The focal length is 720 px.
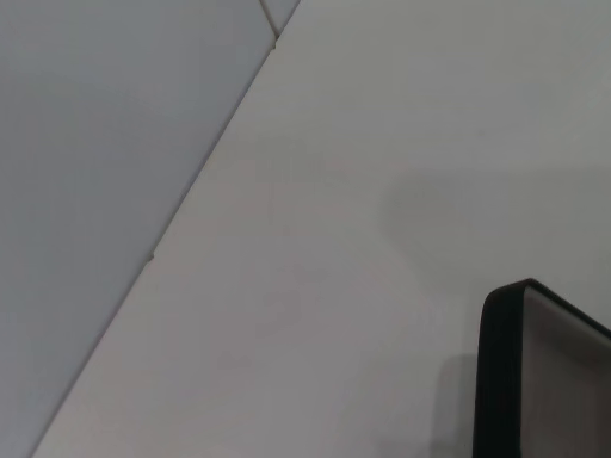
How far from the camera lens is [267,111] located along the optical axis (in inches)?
14.51

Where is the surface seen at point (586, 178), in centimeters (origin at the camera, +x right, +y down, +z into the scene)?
(11.5, -2.1, 29.6)

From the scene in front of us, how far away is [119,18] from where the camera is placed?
0.290m

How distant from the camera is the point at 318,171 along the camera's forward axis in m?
0.340

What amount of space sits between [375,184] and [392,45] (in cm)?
8.6

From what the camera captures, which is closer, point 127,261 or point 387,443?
point 387,443

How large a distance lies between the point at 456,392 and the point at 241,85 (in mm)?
193

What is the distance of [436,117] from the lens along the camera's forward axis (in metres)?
0.336

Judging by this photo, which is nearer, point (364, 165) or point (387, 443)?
point (387, 443)

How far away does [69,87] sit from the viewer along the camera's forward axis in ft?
0.901

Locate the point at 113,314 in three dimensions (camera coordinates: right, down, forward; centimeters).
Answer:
(-8.5, 3.8, 32.7)

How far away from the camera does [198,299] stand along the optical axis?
0.321 meters

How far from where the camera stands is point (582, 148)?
11.96 inches

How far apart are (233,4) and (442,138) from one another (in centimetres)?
12.1

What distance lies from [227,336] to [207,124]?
10.9 cm

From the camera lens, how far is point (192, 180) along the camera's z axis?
354 mm
